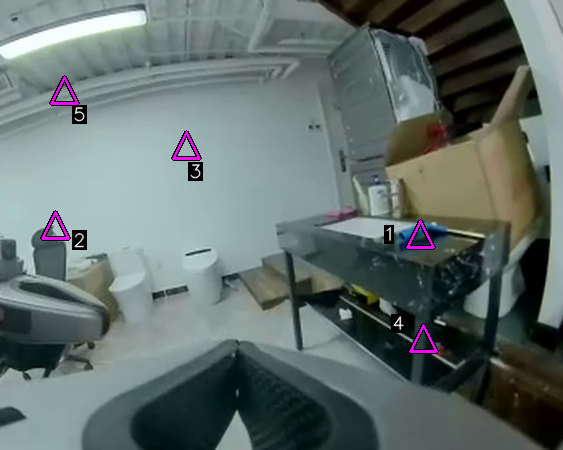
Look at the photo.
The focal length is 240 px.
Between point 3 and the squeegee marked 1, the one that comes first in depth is the squeegee marked 1.
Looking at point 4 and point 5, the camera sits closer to point 4.
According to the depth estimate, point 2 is 2.0 metres from the camera.
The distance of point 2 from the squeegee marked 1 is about 3.3 metres.
